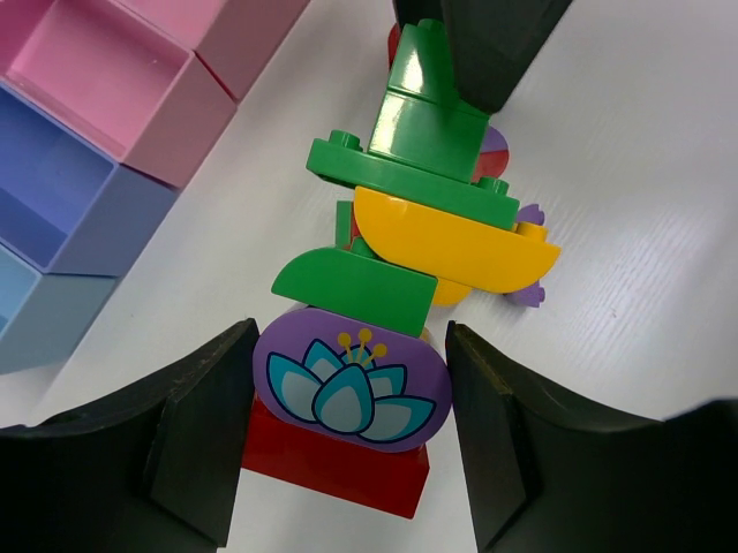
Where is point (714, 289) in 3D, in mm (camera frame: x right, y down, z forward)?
(224, 8, 294)

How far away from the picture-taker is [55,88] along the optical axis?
1.064ft

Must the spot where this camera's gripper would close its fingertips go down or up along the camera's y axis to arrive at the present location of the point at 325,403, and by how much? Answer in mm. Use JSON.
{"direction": "down", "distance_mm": 20}

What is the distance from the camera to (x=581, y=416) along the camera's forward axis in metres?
0.071

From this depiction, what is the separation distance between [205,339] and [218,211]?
0.294ft

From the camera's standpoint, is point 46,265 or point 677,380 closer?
point 46,265

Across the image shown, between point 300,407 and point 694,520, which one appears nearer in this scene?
point 694,520

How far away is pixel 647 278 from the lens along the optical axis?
0.297 metres

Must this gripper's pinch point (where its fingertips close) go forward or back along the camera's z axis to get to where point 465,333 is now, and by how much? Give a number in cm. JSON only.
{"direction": "back", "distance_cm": 1.9}

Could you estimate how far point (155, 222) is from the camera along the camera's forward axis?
1.019 ft

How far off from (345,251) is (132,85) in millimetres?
281

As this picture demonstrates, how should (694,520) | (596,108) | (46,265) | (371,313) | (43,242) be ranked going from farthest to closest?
(596,108) > (43,242) > (46,265) > (371,313) > (694,520)

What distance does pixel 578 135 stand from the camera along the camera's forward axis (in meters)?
0.303

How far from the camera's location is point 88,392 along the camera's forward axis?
1.037ft

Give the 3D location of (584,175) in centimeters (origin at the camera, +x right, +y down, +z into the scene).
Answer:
(14.2, -6.8, 30.2)

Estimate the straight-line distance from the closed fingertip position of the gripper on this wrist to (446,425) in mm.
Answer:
180

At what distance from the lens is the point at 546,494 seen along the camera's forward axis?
2.59 inches

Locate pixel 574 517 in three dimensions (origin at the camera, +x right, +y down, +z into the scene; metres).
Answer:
(0.028, 0.033, 0.061)

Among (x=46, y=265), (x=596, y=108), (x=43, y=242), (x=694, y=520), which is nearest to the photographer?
(x=694, y=520)

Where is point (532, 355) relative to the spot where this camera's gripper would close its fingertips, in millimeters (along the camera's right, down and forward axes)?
(112, 34, 150)

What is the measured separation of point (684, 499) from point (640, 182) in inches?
12.18

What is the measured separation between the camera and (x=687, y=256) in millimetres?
296

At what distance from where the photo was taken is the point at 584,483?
55mm

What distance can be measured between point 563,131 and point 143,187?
0.902ft

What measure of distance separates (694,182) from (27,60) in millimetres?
476

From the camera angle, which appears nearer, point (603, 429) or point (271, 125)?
point (603, 429)

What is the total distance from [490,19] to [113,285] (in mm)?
306
